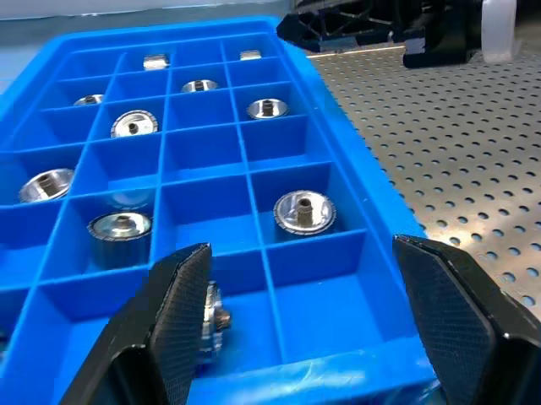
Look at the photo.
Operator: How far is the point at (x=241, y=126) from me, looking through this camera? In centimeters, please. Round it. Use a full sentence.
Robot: The estimated depth of the point at (x=241, y=126) from the camera is 23 centimeters.
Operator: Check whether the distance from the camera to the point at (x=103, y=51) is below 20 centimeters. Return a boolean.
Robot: False
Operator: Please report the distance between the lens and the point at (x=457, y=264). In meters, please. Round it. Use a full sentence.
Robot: From the lens, the point at (x=457, y=264) is about 0.08 meters away.
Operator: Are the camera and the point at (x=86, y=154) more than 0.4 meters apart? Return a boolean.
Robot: False
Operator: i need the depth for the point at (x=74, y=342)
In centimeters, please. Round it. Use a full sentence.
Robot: The point at (x=74, y=342) lies at roughly 16 centimeters from the camera.
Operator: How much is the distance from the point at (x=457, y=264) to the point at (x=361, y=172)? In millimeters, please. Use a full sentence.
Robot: The straight-line distance between the point at (x=457, y=264) and the point at (x=361, y=172) is 94 millimeters.
